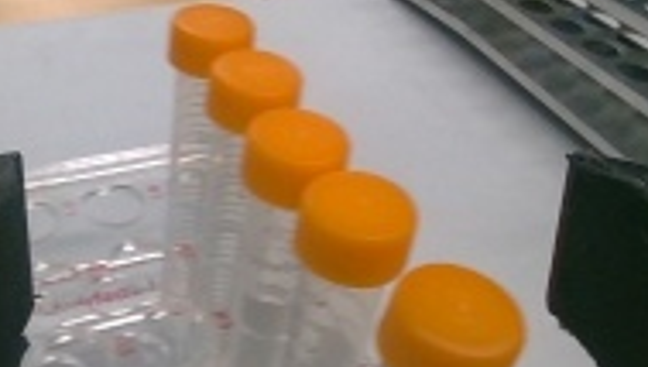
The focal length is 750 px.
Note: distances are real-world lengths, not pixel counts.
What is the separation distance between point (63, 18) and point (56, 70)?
0.06 meters

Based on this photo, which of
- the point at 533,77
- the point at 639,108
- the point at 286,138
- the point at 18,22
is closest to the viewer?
the point at 286,138

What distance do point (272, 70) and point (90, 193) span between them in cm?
6.7

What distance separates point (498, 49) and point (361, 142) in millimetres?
112

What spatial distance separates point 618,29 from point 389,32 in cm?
12.9

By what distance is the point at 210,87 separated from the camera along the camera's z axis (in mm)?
163

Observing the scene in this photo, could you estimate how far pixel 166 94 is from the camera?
1.216ft

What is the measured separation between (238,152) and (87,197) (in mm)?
56

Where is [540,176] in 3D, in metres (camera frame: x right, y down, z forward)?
(0.099, -0.003, 0.367)

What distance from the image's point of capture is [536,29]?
1.301ft

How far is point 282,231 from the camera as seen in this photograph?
15.1 centimetres

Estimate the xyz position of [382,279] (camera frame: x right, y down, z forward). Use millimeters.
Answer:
(9, 17, 131)

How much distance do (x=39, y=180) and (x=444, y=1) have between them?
0.32 meters

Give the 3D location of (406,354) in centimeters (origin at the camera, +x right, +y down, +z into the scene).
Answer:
(1.2, 2.6, 11.4)

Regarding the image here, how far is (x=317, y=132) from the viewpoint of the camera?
149mm

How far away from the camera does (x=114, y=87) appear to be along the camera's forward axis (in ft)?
1.20

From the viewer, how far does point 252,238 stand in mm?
156

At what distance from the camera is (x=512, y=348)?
11.2cm

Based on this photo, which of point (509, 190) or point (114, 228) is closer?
point (114, 228)

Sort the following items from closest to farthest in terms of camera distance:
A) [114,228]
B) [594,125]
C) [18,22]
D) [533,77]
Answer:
[114,228] < [594,125] < [533,77] < [18,22]

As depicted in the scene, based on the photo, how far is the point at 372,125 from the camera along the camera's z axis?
379 millimetres

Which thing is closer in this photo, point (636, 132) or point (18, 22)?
point (636, 132)
